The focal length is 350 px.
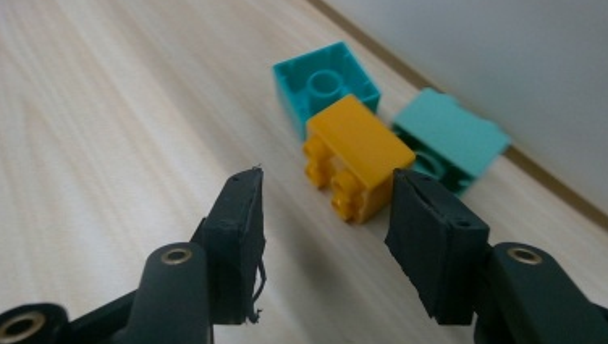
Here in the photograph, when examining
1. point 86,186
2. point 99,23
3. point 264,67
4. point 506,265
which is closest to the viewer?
point 506,265

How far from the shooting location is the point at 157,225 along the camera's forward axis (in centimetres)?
13.3

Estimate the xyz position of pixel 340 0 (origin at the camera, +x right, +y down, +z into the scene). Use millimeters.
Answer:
(17, -79, 162)

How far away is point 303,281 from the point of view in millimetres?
121

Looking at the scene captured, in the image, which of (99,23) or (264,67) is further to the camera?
(99,23)

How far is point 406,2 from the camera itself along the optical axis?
12.9 centimetres

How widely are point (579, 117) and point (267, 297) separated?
0.110 m

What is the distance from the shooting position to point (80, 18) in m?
0.193

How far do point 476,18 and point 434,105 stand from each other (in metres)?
0.029

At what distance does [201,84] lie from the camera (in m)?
0.166

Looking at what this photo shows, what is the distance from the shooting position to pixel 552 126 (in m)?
0.111

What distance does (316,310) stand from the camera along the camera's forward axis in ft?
0.383

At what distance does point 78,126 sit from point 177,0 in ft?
0.299

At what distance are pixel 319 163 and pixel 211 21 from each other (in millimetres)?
114

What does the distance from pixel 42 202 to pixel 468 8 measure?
17.2 cm

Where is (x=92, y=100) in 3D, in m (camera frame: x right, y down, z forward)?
(-0.100, -0.034, 0.164)

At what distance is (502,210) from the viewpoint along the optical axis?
130mm

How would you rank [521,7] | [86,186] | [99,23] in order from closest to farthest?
[521,7] < [86,186] < [99,23]

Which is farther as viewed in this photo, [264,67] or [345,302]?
[264,67]

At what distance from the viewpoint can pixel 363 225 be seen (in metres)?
0.130

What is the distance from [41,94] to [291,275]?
151mm

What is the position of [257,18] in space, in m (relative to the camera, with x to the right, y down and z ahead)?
(-0.025, -0.082, 0.186)

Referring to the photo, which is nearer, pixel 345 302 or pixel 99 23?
pixel 345 302
